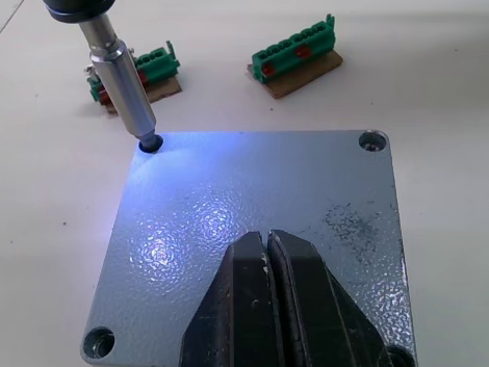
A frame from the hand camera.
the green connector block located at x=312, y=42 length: 5 cm
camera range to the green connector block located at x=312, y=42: 21 cm
